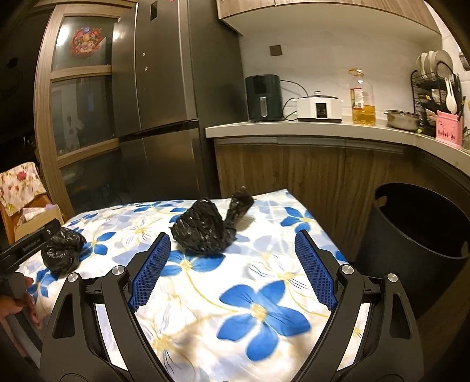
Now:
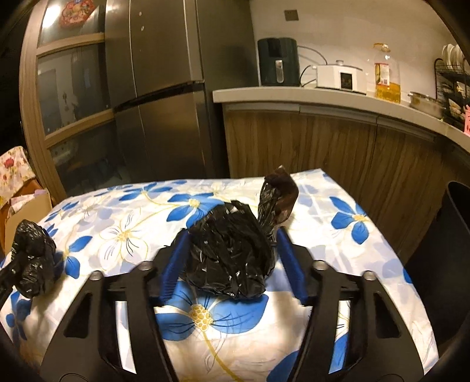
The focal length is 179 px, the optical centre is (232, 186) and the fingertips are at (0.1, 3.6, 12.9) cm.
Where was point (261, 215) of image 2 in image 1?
[227, 216]
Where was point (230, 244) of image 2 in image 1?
[202, 219]
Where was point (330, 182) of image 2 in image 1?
[289, 198]
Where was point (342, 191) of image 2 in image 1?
[297, 203]
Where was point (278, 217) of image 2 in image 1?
[238, 217]
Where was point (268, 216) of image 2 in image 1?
[230, 215]
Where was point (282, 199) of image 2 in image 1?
[243, 207]
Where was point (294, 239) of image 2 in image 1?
[250, 232]
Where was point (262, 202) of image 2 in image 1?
[230, 208]
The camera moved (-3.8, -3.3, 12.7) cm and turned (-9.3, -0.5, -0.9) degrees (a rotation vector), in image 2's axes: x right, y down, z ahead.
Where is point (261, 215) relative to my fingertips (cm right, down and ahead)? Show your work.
Match in image 1: (227, 216)
Lens distortion: small
With the camera's turn undone = (227, 216) rotated by (9.3, 0.5, 0.9) degrees = (228, 187)
Shift in x = 228 - 261 = -33 px
Pixels from centre = 228 - 232 = -4 px
Depth = (focal length · move right - pixels from centre · move ahead) / shift = (179 · (-3.8) - (-4) · 12.7) / (-33) = (-680.2 - (-50.8)) / (-33) = -629.4 / (-33) = 19.1 cm
Right of the camera = (x - centre x) · depth / focal length = (261 - 232) · 19.1 / 179 = 3.1 cm
Down from the camera = (y - centre y) · depth / focal length = (215 - 186) · 19.1 / 179 = 3.1 cm
From the fingertips = (right, down, depth) - fingertips = (3.1, 3.1, 19.1) - (0.1, 3.6, 12.9) = (3.0, -0.5, 6.2) cm
Would the fingertips close on that exact spot? no
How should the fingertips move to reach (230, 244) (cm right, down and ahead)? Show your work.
Match in image 1: (202, 219)
Lens distortion: small
With the camera's turn undone = (202, 219) rotated by (9.3, 0.5, 0.9) degrees = (204, 189)
Shift in y = 189 - 244 = -55 px
Pixels from centre = 189 - 186 = 3 px
Depth = (focal length · move down - pixels from centre · move ahead) / shift = (179 · (-3.3) - 3 · 12.7) / (-55) = (-590.7 - 38.1) / (-55) = -628.8 / (-55) = 11.4 cm
Right of the camera = (x - centre x) · depth / focal length = (230 - 232) · 11.4 / 179 = -0.1 cm
Down from the camera = (y - centre y) · depth / focal length = (244 - 186) · 11.4 / 179 = 3.7 cm
From the fingertips = (right, down, depth) - fingertips = (-0.1, 3.7, 11.4) - (0.1, 3.6, 12.9) = (-0.2, 0.1, -1.5) cm
Would the fingertips close on that exact spot? yes
